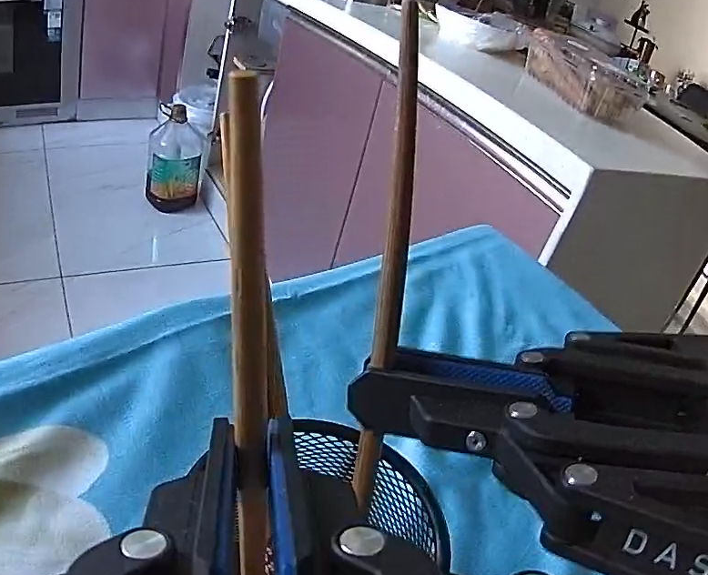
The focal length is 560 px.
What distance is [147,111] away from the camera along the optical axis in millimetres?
2195

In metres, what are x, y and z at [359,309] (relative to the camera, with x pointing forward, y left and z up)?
(0.405, -0.004, -0.016)

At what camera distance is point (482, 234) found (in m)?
0.55

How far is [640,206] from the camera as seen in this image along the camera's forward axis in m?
0.69

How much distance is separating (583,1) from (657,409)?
4953mm

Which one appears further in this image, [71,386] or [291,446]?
[71,386]

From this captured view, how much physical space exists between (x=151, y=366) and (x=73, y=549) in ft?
0.39

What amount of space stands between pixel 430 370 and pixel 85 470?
7.37 inches

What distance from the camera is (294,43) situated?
1.14m

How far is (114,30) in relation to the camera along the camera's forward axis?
6.181ft

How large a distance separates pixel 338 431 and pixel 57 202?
1720mm

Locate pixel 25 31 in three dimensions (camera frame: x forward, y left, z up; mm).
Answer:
(1692, 1199, 994)

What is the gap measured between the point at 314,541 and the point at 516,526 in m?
0.25

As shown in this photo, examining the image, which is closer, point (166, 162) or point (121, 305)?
point (121, 305)

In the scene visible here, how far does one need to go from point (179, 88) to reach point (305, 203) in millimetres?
1060

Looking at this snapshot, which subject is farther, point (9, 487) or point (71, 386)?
point (71, 386)

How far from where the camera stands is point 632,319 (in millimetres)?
931

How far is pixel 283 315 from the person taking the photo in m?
0.37

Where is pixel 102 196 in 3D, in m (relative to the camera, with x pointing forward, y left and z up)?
(1.694, 0.818, 0.307)

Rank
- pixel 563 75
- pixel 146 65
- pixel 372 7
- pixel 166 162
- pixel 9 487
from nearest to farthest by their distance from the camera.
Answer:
pixel 9 487
pixel 563 75
pixel 372 7
pixel 166 162
pixel 146 65

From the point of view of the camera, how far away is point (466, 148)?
0.76 metres

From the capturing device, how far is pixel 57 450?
0.24 meters

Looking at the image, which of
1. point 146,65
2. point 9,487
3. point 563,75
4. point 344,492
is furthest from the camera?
point 146,65
